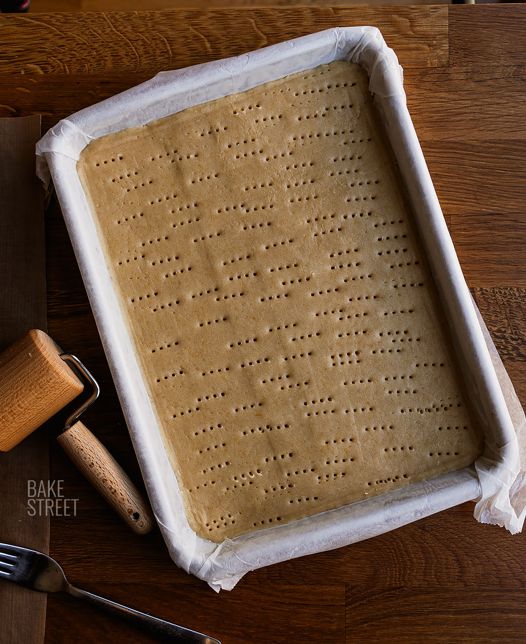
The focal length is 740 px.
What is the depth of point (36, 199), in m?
0.55
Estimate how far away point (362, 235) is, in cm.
54.4
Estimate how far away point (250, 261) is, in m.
0.54
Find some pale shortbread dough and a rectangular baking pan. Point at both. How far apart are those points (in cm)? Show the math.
Pale shortbread dough: pixel (280, 300), depth ≈ 54.1 cm
Rectangular baking pan: pixel (439, 258), depth ≈ 52.6 cm
Offset in the image plane ≈ 11.7 cm
Depth offset = 54.1 − 52.6 = 1.5 cm
Straight-line distance = √(offset in the image plane² + depth offset²) = √(11.7² + 1.5²) = 11.8 cm
